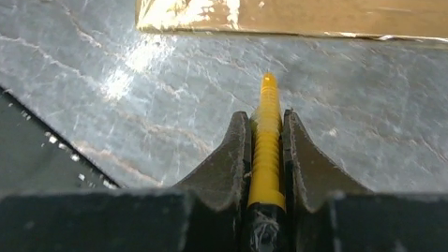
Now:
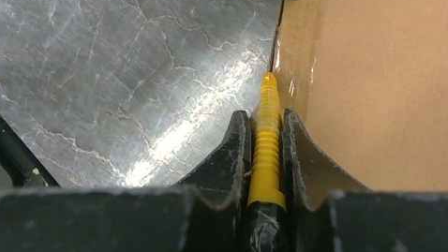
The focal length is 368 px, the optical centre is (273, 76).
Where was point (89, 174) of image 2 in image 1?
[19, 63]
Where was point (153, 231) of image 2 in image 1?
on the gripper
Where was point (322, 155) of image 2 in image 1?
on the gripper
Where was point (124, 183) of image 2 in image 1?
[58, 69]
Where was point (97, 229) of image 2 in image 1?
on the gripper
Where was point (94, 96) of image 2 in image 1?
out of view
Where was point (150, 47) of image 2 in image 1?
out of view
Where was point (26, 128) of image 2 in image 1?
out of view
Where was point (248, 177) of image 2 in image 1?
on the gripper
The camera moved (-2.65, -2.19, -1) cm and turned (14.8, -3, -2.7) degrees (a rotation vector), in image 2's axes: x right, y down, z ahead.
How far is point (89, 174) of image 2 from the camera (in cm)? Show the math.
Match in image 1: (19, 63)
Lens distortion: too large to triangulate
Estimated depth ≈ 24.8 cm
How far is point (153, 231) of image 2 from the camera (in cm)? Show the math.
Match in image 1: it moves with the camera, so can't triangulate
Estimated depth ≈ 3.2 cm
